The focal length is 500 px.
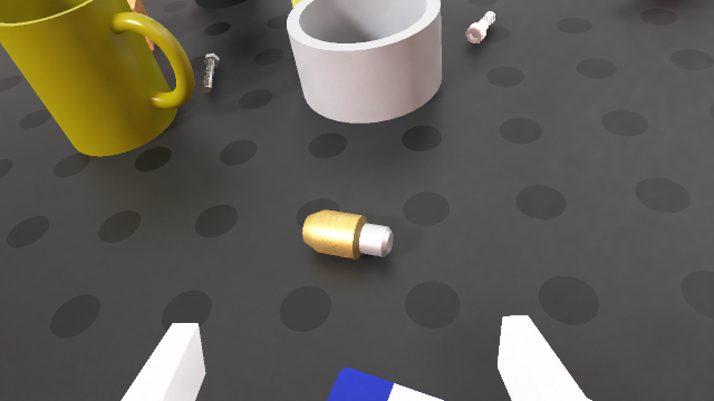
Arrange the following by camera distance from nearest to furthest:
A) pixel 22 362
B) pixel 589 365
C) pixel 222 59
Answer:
pixel 589 365
pixel 22 362
pixel 222 59

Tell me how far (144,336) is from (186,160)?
116 mm

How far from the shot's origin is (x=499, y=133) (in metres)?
0.274

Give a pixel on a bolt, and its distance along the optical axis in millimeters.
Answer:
(210, 72), 350 millimeters

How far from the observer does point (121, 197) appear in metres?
0.281

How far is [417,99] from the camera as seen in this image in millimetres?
296

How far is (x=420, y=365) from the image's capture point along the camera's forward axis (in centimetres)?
18.9

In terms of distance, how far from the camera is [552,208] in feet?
0.762

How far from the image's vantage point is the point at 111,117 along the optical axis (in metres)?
0.293

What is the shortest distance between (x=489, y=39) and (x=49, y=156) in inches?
11.79

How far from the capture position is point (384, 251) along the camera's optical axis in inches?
8.48

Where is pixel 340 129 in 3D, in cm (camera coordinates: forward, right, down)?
(29.6, -1.0, -4.2)

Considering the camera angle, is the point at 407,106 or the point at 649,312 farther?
the point at 407,106

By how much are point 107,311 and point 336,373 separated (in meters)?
0.112

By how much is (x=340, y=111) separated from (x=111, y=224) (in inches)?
5.56

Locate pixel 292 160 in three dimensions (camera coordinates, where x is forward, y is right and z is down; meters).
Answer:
(0.282, -0.036, -0.022)

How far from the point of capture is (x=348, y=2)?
0.328 m

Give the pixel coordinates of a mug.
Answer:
(97, 69)

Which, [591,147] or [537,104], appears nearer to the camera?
[591,147]

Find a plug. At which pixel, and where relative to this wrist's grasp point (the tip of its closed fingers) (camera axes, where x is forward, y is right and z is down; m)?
(346, 235), offset (0.087, -0.003, -0.022)
